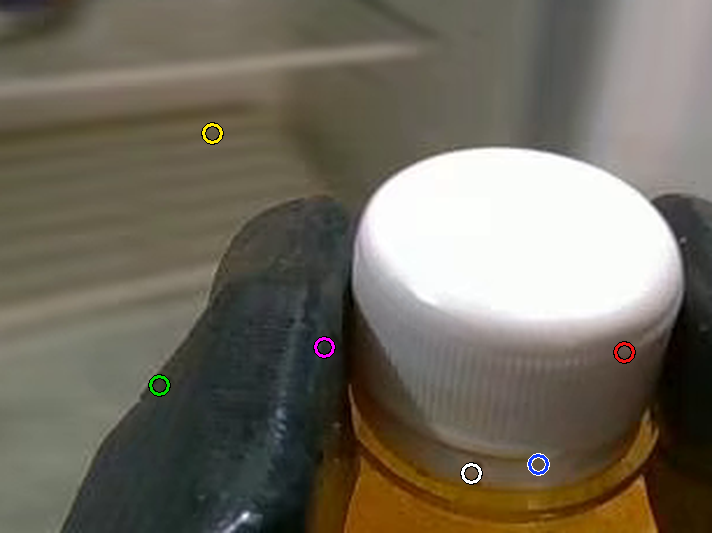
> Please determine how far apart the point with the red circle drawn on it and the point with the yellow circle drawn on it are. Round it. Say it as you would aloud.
eighty-eight centimetres
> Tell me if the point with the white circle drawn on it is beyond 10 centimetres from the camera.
no
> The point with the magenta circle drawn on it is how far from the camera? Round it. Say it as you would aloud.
seven centimetres
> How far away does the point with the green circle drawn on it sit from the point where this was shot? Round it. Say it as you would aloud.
seven centimetres
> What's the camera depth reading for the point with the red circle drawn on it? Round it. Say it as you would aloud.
seven centimetres
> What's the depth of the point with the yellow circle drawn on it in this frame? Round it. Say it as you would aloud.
ninety-three centimetres
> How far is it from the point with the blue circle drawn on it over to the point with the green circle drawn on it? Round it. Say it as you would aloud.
three centimetres
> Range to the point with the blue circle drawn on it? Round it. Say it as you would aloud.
eight centimetres
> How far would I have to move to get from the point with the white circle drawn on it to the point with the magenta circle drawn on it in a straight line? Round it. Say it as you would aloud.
two centimetres
